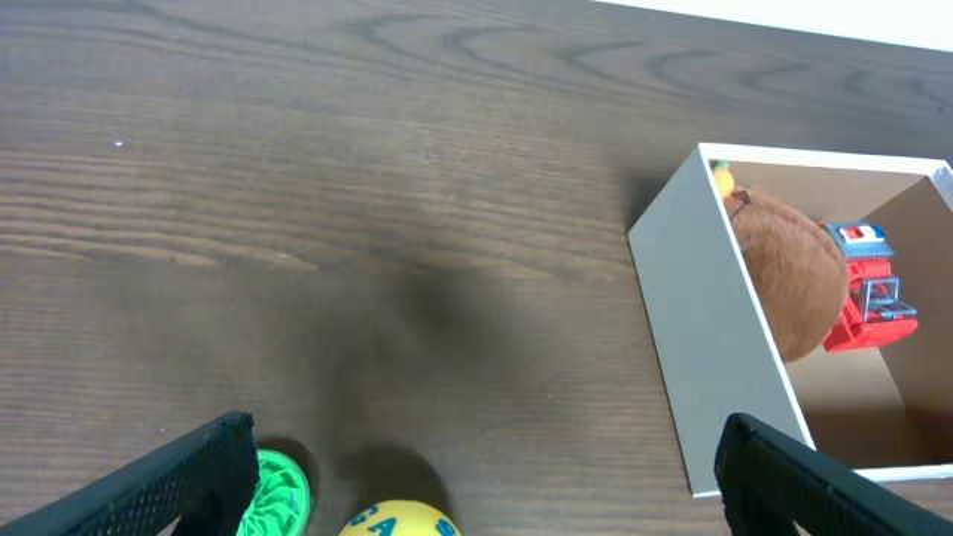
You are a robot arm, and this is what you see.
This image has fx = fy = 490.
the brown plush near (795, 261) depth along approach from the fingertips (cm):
17.8
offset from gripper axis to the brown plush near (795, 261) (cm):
right by 18.0, then down by 4.4
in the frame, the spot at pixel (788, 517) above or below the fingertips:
below
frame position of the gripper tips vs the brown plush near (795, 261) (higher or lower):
lower
